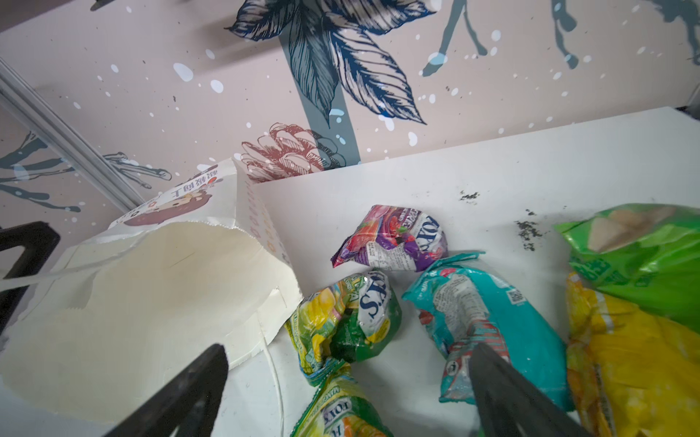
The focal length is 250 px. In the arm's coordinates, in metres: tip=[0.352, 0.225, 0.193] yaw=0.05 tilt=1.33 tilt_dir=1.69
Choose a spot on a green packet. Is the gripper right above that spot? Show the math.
Green packet: pixel (635, 252)
Spot straight below the gripper: below the picture
Error right in the picture ≈ 0.181 m
Error up in the picture ≈ 0.074 m
Picture right, in the arm's axes = (cos(yaw), sin(yaw)) = (cos(0.05), sin(0.05)) = (0.999, 0.050)
Picture up, in the arm's axes = (-sin(yaw), cos(yaw)) = (-0.050, 0.999)
Move = error right * picture right + error up * picture up = 0.181 * (0.999, 0.050) + 0.074 * (-0.050, 0.999) = (0.177, 0.083) m
Target = tip + move = (0.352, 0.225) + (0.177, 0.083) = (0.529, 0.308) m
Distance to move = sqrt(0.177^2 + 0.083^2) = 0.195 m
Lined up (within 0.02 m)? 0.195 >= 0.02, so no
